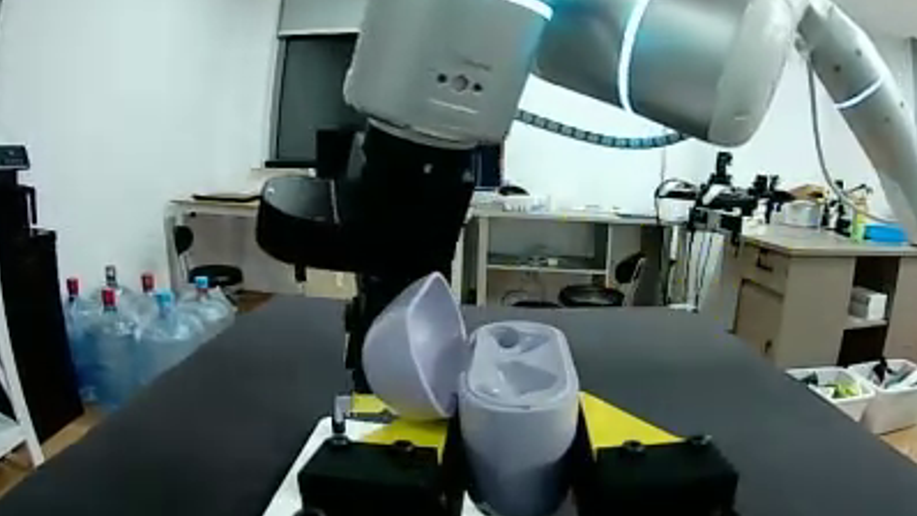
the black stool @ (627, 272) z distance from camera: 2005 mm
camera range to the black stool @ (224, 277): 2034 mm
